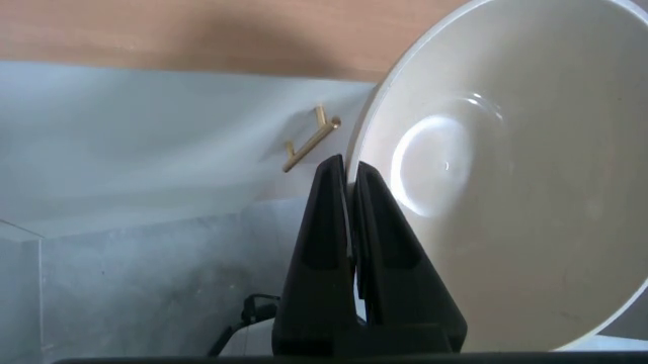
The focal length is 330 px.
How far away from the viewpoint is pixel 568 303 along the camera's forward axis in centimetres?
14.7

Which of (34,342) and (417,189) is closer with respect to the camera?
(417,189)

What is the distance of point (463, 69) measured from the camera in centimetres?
14.6

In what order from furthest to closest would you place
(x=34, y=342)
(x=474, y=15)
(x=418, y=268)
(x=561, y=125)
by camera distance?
(x=34, y=342), (x=561, y=125), (x=474, y=15), (x=418, y=268)

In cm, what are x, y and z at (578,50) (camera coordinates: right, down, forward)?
(10.3, -5.5, 13.1)

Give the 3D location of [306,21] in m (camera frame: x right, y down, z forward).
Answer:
(-0.010, -0.101, 0.201)

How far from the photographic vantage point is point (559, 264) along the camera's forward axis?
15.6 centimetres

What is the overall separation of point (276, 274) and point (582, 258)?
2.765 feet

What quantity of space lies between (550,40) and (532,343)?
0.416ft

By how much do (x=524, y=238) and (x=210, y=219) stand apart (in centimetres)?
79.7

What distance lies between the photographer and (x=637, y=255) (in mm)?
140

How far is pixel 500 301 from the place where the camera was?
155mm

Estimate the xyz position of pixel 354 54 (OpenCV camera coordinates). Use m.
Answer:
(0.021, -0.086, 0.214)

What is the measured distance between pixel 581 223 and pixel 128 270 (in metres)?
0.847

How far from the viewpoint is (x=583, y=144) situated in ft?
0.501

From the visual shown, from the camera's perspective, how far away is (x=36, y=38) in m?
0.135

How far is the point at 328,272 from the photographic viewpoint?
0.248ft

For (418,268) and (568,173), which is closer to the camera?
(418,268)

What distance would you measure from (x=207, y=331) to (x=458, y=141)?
836 mm

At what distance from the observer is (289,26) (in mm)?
194

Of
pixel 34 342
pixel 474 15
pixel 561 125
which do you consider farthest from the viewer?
pixel 34 342

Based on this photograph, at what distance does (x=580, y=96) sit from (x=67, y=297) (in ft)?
2.938
